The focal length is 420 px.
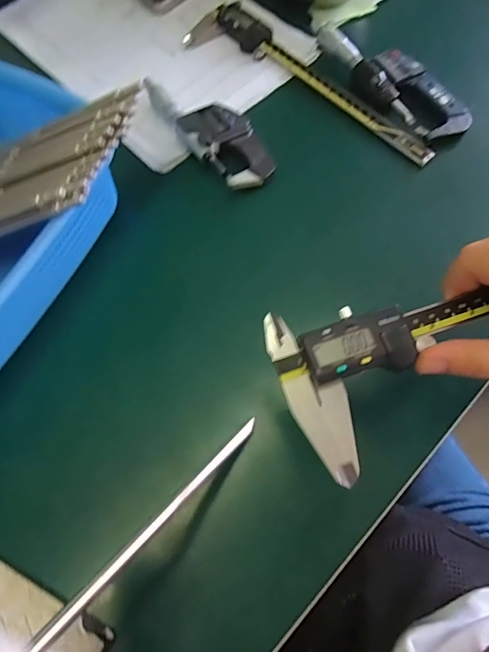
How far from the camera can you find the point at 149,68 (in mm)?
434

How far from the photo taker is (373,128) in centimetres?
39.2

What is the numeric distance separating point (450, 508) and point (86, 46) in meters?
0.62

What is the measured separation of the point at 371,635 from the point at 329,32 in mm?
527

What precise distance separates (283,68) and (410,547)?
1.479ft

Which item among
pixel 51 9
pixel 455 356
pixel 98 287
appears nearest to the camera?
pixel 455 356

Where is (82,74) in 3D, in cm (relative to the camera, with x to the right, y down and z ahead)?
(-16.1, -25.1, 43.4)

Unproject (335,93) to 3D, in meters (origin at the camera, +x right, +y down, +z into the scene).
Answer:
(0.085, -0.218, 0.405)

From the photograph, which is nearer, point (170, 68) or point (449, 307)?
point (449, 307)

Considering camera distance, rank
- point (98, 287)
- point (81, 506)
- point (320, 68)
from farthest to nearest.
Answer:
point (320, 68) → point (98, 287) → point (81, 506)

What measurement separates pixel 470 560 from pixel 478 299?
23.2 centimetres

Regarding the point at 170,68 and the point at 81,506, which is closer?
the point at 81,506

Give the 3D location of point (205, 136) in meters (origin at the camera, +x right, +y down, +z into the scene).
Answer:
(-0.034, -0.163, 0.372)

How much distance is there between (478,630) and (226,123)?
1.452ft

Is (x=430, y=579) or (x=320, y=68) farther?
(x=320, y=68)

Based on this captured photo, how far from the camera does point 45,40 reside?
45.4cm

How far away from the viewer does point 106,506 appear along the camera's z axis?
11.72 inches

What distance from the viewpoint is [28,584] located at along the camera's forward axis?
10.62 inches

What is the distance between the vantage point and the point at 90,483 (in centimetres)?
30.3

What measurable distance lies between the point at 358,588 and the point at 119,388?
0.803ft

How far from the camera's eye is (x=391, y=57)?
0.40 metres

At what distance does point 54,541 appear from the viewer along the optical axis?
28.3cm

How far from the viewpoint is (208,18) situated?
1.470 ft
